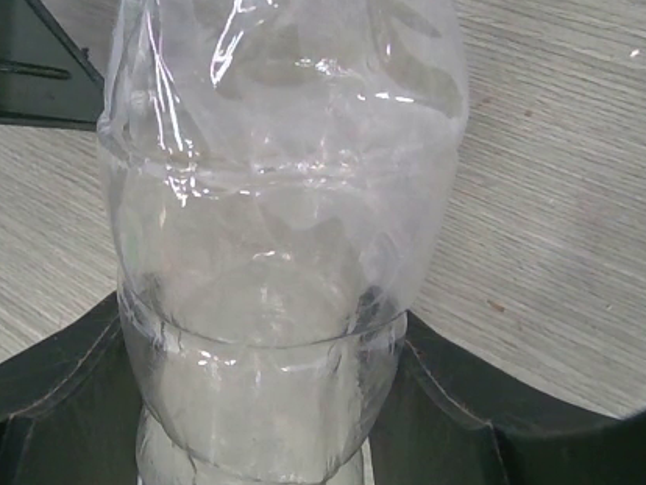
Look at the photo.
**what depth is pixel 621,376 at
A rough figure will do.**
It's roughly 27 centimeters from the lens.

**Tell me the distance between the camera and pixel 188,262. A rough figure will do.**
The camera is 11 centimeters from pixel 188,262.

**Tell which is farther away: pixel 31,169 or pixel 557,242.**
Pixel 31,169 is deeper.

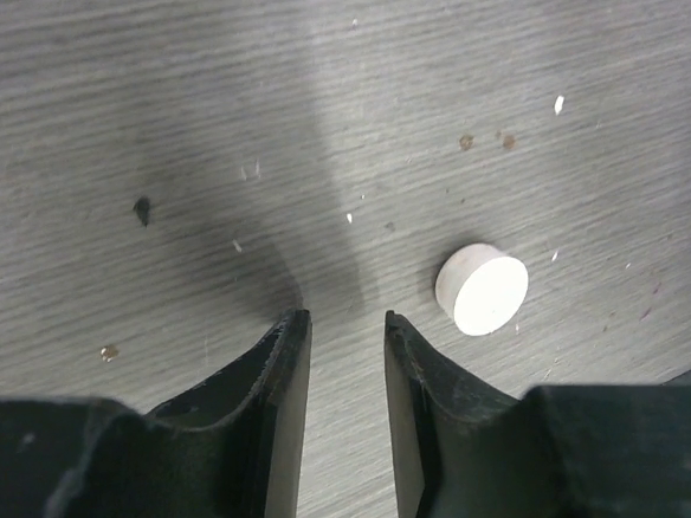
**what depth is pixel 187,10 at
A rough figure will do.**
It's roughly 10 centimeters from the lens.

**Tell me the distance between the camera and pixel 91,185. A rough figure will do.**
The camera is 11 centimeters from pixel 91,185.

**Tell which is farther away: pixel 431,24 or pixel 511,147.**
Pixel 511,147 is deeper.

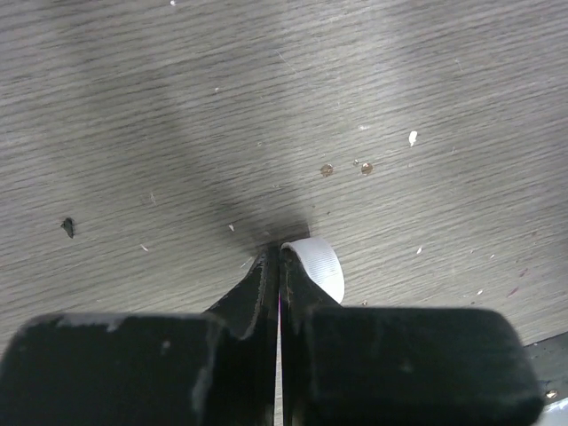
**what depth is pixel 26,163 at
A rough figure will do.**
It's roughly 11 centimeters from the lens.

**Tell me the distance between the camera and pixel 67,35. A rough figure will do.**
The camera is 9 centimeters from pixel 67,35.

**Tell which is farther away: pixel 99,241 or pixel 235,30.**
Pixel 99,241 is deeper.

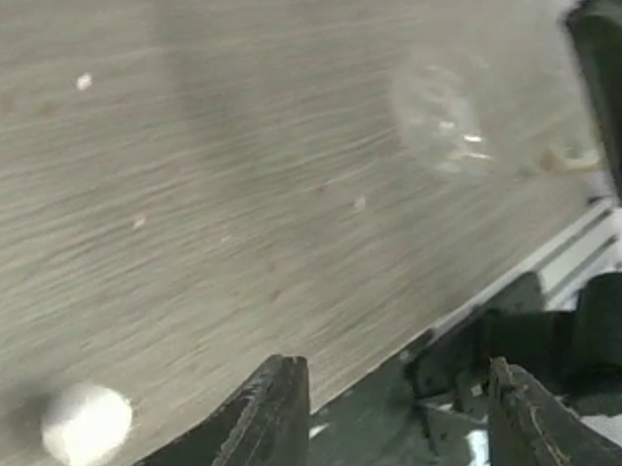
**what depth is pixel 533,134 at
A rough figure will do.**
It's roughly 30 centimeters from the lens.

**Tell me the distance between the camera and pixel 308,301. A rough figure will do.**
The camera is 43 centimeters from pixel 308,301.

**Tell which is farther away: pixel 609,88 or pixel 591,220.**
Pixel 591,220 is deeper.

